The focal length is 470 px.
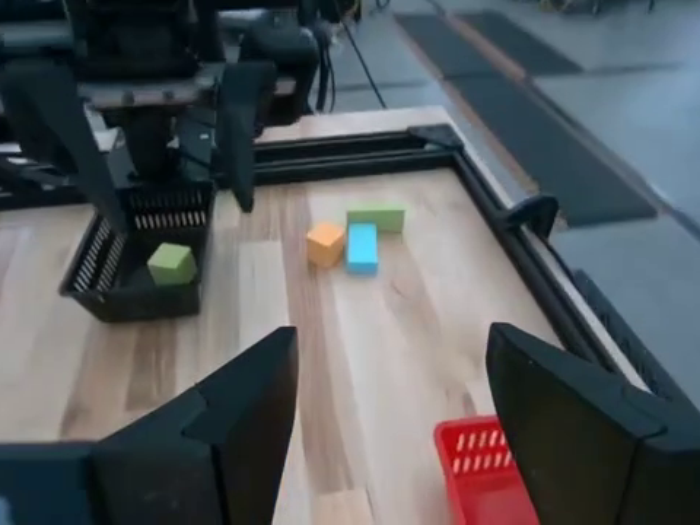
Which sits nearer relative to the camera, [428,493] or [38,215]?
[428,493]

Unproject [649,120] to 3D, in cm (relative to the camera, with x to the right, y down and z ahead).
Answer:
(172.9, -82.0, 270.2)

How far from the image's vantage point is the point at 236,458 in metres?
0.067

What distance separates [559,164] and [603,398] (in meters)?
2.525

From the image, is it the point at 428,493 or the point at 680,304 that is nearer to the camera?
the point at 428,493

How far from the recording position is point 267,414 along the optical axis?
81 mm

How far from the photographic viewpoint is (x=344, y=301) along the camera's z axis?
1.450 feet

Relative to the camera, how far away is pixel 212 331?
0.415 metres

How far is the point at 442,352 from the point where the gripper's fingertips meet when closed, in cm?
30.3

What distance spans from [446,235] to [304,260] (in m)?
0.158

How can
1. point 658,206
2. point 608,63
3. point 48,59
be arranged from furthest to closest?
point 608,63, point 658,206, point 48,59

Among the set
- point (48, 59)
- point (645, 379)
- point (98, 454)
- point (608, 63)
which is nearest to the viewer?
point (98, 454)

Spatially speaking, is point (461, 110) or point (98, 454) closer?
point (98, 454)

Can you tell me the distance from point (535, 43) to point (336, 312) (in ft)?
13.156

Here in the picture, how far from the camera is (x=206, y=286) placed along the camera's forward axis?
0.457 metres

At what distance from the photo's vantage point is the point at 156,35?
0.798ft

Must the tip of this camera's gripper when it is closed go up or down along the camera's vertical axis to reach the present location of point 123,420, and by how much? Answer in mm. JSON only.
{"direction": "down", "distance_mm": 99}

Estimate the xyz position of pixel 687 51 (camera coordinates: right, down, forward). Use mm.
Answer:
(2535, -1582, 3517)

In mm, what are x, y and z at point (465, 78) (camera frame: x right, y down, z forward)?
(789, -1254, 3207)

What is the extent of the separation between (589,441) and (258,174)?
0.550 m

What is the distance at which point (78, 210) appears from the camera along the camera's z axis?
550 millimetres

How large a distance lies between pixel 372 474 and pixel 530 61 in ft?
12.200

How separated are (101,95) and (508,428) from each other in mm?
247

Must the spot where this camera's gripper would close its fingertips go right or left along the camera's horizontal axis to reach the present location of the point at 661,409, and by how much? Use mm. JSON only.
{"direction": "right", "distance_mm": 33}

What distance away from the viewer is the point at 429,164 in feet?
2.020

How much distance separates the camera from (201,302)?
1.444 ft

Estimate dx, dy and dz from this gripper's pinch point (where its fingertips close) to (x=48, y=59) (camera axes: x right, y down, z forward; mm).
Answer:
(-150, -114, 108)
